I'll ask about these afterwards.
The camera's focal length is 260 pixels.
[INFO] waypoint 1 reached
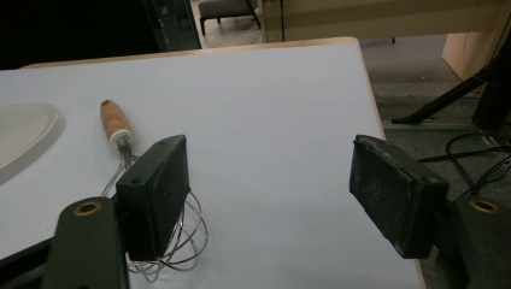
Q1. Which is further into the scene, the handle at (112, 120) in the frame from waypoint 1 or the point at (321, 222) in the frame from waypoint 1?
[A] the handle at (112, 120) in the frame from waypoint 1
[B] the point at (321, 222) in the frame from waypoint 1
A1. [A]

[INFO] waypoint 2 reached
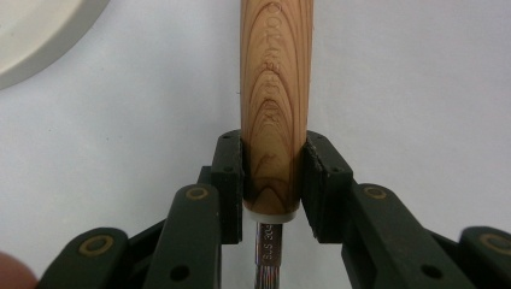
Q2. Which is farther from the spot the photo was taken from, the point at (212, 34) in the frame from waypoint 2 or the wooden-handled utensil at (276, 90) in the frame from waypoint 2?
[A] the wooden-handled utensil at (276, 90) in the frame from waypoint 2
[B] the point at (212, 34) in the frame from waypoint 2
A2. [B]

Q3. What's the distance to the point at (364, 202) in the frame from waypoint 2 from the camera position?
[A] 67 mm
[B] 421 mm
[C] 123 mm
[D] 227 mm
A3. [A]

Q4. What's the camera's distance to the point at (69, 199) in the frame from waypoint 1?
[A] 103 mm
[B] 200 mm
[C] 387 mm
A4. [B]

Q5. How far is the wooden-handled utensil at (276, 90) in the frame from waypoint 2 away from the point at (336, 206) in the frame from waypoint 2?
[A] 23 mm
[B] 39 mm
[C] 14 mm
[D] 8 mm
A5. [B]

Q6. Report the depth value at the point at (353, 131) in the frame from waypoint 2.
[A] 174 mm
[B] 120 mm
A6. [B]

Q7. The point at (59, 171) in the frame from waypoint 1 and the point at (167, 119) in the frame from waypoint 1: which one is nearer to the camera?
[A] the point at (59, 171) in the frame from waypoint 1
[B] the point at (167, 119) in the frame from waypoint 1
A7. [A]

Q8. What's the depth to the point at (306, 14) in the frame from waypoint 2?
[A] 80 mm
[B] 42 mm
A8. [A]

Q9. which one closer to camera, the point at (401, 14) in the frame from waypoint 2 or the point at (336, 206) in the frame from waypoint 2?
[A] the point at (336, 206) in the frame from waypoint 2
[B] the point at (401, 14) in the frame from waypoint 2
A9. [A]

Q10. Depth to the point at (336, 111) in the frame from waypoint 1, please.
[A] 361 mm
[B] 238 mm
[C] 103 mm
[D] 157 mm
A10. [B]

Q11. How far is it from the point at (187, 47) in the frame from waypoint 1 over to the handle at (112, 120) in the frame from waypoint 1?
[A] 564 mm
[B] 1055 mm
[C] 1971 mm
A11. [C]

